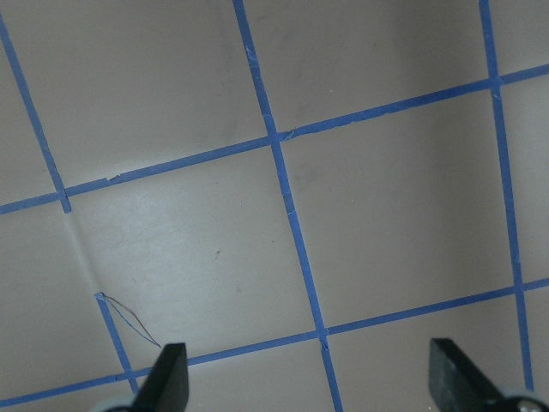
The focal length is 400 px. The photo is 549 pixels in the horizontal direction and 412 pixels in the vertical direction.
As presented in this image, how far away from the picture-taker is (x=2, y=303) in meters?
0.480

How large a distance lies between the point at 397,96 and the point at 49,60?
1.204 ft

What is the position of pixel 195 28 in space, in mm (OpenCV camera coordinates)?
(-83, -181, 407)

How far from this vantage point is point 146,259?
1.528 ft

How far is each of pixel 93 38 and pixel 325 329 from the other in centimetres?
41.4

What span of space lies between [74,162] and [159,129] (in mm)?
104

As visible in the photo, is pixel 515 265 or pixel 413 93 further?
pixel 515 265

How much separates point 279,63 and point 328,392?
15.76 inches

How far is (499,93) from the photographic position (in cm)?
41.9

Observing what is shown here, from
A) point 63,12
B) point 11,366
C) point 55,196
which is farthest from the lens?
point 11,366

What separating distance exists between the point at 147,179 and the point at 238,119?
122mm

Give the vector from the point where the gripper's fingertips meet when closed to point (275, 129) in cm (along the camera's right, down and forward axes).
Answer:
(-1.2, -14.0, 27.0)

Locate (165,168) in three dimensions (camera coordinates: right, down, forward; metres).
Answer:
(-0.122, -0.041, 0.441)

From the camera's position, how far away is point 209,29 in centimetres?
40.7

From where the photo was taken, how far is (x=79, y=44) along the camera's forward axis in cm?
41.1

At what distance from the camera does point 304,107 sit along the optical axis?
424 mm

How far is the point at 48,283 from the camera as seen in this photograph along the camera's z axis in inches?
18.65

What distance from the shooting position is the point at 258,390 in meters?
0.506

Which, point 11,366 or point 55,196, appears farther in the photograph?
point 11,366

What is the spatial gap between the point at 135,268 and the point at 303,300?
20.1 centimetres

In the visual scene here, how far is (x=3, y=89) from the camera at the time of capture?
42.3 centimetres

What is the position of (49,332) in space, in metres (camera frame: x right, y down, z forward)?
(-0.279, 0.156, 0.489)

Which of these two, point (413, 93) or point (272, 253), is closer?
point (413, 93)

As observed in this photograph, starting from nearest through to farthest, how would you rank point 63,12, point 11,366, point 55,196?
point 63,12 < point 55,196 < point 11,366

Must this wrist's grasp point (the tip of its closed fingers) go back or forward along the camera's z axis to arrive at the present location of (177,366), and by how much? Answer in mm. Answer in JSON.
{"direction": "back", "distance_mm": 29}

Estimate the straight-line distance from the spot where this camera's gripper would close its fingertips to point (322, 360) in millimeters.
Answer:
363

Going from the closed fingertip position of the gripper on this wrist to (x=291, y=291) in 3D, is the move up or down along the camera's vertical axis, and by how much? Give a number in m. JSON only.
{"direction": "down", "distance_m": 0.044}
